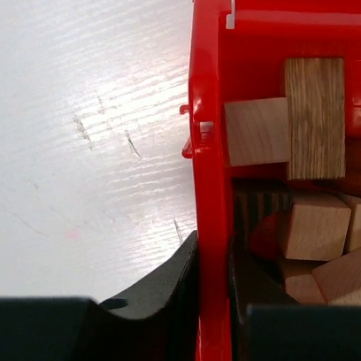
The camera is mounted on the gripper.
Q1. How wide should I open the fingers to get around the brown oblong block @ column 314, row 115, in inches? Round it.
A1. 1 inch.

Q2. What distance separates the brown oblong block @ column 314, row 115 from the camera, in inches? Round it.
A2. 6 inches.

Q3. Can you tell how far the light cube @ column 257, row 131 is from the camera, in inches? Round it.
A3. 6 inches.

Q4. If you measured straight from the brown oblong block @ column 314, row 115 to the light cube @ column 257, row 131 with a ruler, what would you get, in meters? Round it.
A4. 0.03 meters.

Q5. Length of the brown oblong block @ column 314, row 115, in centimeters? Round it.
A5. 5 centimeters.

